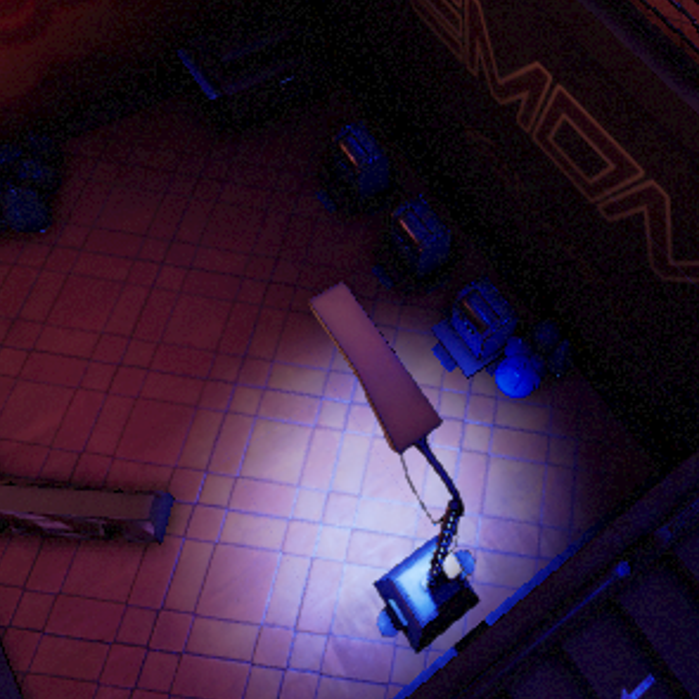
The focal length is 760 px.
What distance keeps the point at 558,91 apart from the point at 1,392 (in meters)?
9.18

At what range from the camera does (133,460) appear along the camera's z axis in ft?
39.8

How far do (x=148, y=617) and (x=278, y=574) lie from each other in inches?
65.2

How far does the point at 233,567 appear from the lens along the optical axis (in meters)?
11.5

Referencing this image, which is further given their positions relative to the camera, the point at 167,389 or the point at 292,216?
the point at 292,216

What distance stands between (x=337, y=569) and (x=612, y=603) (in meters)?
4.63

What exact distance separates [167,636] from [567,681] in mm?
5569

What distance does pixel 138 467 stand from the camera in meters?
12.1

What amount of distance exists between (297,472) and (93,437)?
2960mm

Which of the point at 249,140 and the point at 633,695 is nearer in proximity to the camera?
the point at 633,695

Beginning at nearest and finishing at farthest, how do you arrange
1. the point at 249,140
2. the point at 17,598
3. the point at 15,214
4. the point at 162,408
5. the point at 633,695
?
1. the point at 633,695
2. the point at 17,598
3. the point at 162,408
4. the point at 15,214
5. the point at 249,140

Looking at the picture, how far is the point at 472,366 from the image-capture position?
12.1 m

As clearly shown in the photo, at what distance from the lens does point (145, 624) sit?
1132 cm

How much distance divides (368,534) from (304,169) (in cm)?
639

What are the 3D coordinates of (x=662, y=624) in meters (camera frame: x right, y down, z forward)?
(2.96, 2.54, 7.20)

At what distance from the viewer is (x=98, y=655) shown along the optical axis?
11.2 meters

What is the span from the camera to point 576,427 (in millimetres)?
11772

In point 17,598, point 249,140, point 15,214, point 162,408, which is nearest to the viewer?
point 17,598

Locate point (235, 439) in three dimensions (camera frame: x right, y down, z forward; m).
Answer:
(-1.54, 1.20, 12.13)

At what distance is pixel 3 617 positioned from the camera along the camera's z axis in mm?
11510

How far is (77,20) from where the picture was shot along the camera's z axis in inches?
505

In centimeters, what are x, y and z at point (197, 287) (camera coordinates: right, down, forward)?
(-235, -111, 1309)

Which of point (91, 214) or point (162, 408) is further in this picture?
point (91, 214)
